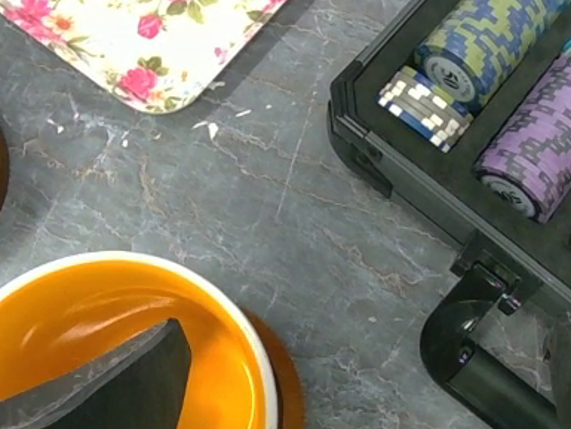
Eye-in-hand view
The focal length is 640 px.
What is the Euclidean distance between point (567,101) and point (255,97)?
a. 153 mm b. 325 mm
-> a
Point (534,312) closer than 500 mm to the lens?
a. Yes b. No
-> a
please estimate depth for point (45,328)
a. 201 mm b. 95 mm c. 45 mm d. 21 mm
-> a
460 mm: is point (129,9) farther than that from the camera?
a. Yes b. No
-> b
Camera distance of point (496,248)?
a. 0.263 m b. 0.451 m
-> a
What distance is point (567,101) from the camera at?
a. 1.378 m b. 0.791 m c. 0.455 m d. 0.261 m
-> d
